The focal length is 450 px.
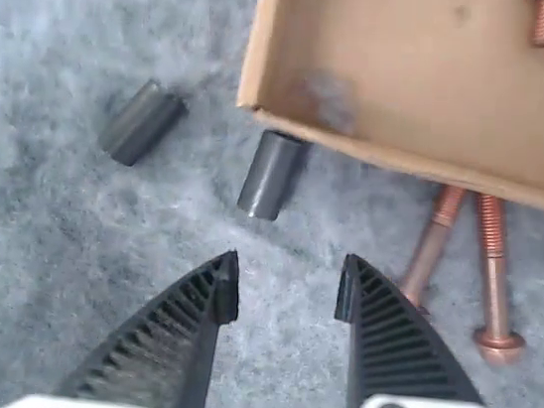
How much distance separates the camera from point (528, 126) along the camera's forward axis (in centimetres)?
18.4

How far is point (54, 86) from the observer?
206mm

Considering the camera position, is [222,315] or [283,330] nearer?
[222,315]

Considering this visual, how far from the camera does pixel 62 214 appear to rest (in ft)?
0.72

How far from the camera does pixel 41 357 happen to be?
0.759 ft

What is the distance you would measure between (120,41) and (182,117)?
43 mm

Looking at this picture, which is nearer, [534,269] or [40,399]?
[40,399]

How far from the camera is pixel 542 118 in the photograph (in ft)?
0.60

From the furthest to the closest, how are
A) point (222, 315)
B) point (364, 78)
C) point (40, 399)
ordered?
point (364, 78) → point (222, 315) → point (40, 399)

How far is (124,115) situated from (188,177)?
39 mm

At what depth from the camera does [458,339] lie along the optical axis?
20.3 cm

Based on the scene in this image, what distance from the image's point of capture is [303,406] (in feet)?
0.73

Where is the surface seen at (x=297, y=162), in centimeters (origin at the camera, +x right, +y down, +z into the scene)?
(1.1, -1.8, 19.3)

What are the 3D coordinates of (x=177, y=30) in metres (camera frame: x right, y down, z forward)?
(-0.042, -0.076, 0.196)

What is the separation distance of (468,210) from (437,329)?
5.5cm

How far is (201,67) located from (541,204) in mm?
143

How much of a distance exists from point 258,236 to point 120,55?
4.05 inches

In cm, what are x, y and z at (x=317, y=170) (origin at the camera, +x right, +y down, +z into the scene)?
(2.0, -1.5, 19.5)

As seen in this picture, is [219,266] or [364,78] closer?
[219,266]

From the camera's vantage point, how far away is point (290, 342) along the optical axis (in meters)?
0.21

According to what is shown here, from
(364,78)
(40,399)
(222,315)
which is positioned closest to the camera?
(40,399)

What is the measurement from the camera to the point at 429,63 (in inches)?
7.28

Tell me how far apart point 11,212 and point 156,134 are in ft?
0.29
